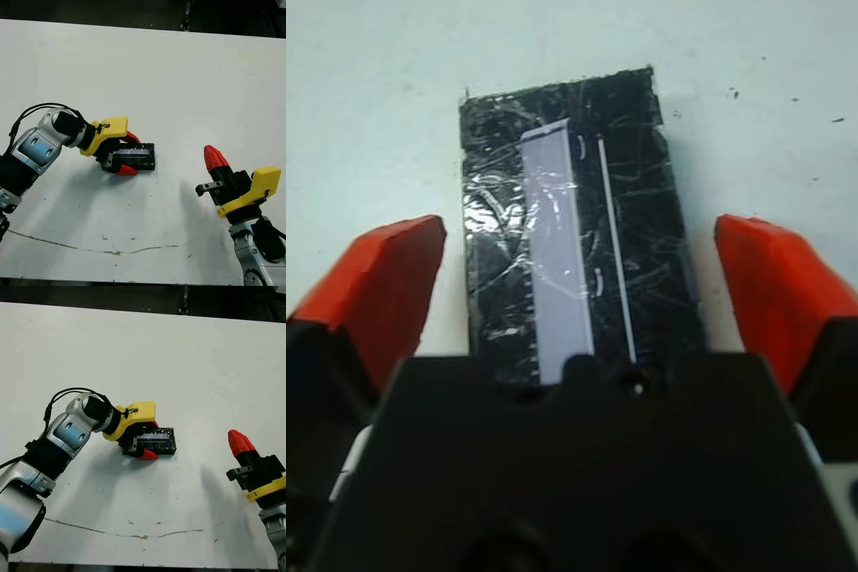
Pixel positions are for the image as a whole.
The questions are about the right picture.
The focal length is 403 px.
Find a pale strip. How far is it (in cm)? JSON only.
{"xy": [575, 238], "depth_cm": 10.4}
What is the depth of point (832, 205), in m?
0.120
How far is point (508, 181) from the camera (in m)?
0.112
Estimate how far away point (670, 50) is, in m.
0.144
